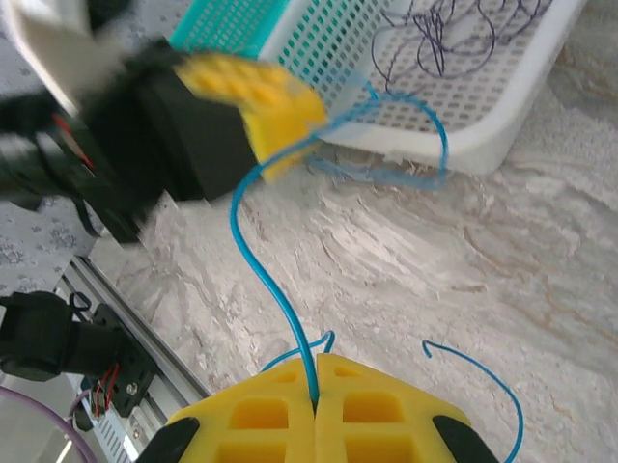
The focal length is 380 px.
- In this image, which is closer: the spot at pixel 265,343 or the spot at pixel 441,324?
= spot at pixel 441,324
- In this image, which is closer: the spot at pixel 177,177 or the spot at pixel 437,255?
= spot at pixel 177,177
- In this image, which is closer: the spot at pixel 255,287 or the spot at pixel 465,387?
= spot at pixel 465,387
- How far into the scene is the spot at pixel 372,39, counting from the camera? [meters] Just the number.
= 0.419
